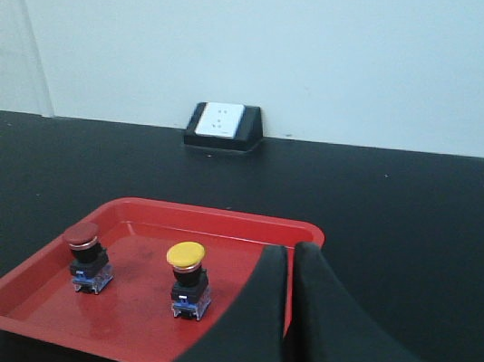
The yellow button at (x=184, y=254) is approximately 3.8 centimeters in width.
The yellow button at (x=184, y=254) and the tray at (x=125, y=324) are 10.0 centimeters apart.
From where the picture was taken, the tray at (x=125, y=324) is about 47.4 centimeters away.
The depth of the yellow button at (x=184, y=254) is 46.2 centimeters.
